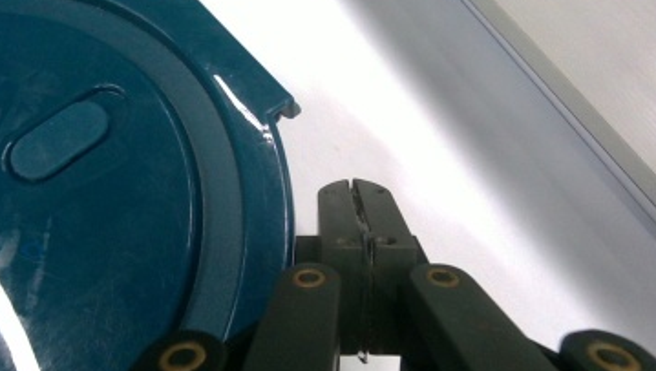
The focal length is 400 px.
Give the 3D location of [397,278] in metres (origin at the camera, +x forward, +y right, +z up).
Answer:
(0.079, 0.014, -0.019)

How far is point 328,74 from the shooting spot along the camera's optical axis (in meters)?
0.174

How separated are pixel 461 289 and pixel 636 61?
0.162m

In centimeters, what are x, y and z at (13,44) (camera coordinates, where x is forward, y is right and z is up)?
(7.5, -6.1, 2.7)

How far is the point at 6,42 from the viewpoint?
0.075 meters

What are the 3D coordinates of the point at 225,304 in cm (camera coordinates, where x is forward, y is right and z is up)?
(6.8, -1.8, -2.1)

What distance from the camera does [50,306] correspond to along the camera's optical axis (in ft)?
0.212

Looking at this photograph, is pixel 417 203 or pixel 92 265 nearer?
pixel 92 265

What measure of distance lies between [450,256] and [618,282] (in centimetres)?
6.7

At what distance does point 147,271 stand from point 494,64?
0.560 ft

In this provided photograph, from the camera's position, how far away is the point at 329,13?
0.183m

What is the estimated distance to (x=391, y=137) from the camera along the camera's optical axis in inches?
6.63

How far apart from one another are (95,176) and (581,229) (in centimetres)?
17.3

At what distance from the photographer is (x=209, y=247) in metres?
0.069

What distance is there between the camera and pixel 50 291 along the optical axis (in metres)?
0.065

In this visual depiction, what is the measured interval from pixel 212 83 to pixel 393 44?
11.2 cm

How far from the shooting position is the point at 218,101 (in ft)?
0.301

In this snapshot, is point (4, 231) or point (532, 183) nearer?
point (4, 231)

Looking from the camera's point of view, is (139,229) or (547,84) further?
(547,84)

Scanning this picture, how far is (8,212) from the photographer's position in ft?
0.220
